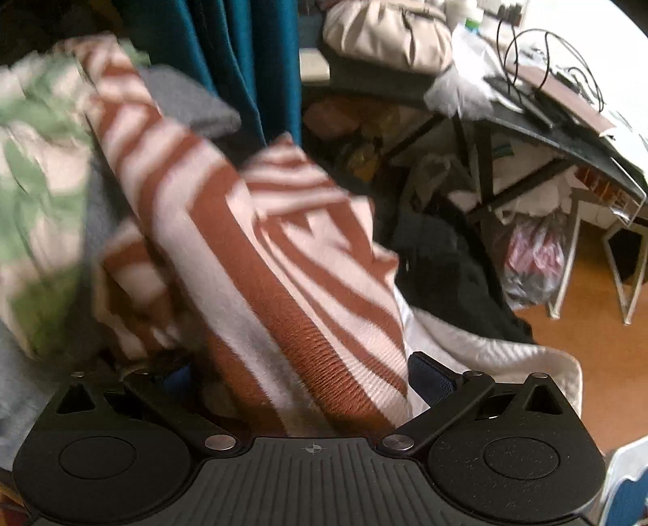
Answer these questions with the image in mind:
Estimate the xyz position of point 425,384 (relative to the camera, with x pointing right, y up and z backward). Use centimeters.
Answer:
(4.4, -3.7, -10.3)

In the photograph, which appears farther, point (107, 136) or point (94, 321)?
point (94, 321)

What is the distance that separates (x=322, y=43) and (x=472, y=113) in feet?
0.835

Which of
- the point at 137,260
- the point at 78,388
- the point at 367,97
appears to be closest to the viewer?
the point at 78,388

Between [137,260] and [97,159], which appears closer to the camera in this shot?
[137,260]

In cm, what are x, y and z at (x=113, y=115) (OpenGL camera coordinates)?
(-11.7, 10.2, -13.6)

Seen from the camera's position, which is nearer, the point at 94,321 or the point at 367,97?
the point at 94,321

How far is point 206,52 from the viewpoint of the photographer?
23.1cm

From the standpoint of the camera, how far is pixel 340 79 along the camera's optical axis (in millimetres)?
351

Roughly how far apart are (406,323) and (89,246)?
0.232 meters

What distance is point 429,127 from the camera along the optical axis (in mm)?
843

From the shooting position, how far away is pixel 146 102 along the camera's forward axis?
0.488 feet

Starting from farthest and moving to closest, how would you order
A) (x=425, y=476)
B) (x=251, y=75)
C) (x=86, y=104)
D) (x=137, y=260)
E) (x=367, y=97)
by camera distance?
(x=367, y=97), (x=251, y=75), (x=86, y=104), (x=137, y=260), (x=425, y=476)

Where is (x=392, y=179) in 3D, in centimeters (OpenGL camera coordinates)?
(30.1, 36.8, -100.4)

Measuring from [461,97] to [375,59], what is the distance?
0.138m

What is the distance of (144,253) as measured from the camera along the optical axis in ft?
0.376

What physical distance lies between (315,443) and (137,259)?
0.102 meters

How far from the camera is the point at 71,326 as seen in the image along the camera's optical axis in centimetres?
14.5

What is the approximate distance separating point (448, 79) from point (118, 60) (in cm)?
39.6

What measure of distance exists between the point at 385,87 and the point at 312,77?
0.100m

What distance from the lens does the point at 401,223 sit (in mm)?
269

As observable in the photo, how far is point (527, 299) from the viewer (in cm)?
88.4

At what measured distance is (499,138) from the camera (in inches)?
28.63
